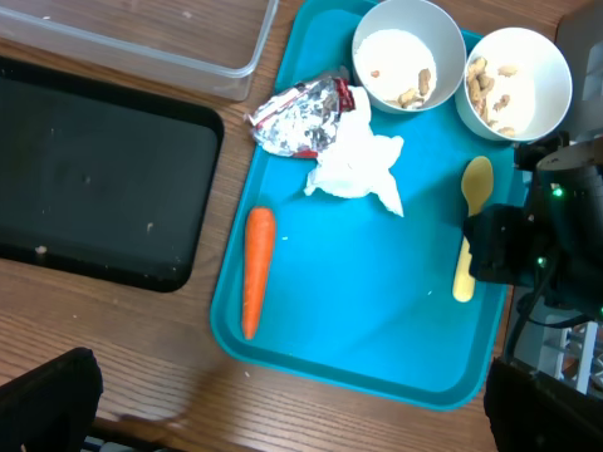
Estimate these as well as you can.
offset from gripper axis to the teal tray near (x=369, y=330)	right by 82 mm / down by 222 mm
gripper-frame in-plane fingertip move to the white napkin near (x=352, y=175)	right by 59 mm / down by 63 mm
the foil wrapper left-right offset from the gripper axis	right by 3 mm
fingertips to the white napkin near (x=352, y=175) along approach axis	325 mm
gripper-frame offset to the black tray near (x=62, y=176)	left by 239 mm / down by 65 mm / forward by 328 mm
